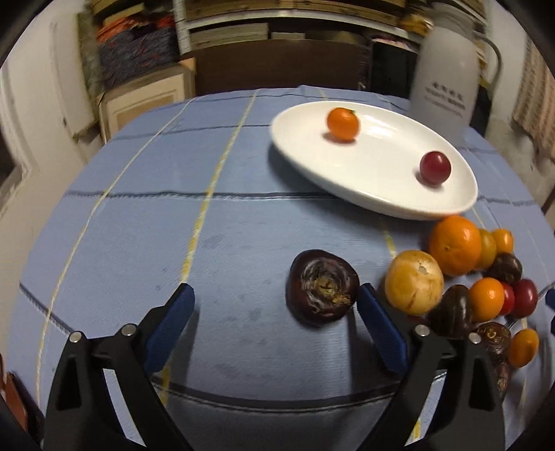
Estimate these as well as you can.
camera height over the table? Approximately 13.0cm
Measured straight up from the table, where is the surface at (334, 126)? Approximately 2.9cm
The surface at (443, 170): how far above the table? Approximately 3.4cm
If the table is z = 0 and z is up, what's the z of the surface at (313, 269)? Approximately 2.4cm
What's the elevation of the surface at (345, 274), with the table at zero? Approximately 2.5cm
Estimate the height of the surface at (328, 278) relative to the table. Approximately 2.4cm
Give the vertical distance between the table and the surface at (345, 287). Approximately 2.3cm
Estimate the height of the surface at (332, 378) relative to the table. Approximately 0.0cm
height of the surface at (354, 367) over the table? Approximately 0.0cm
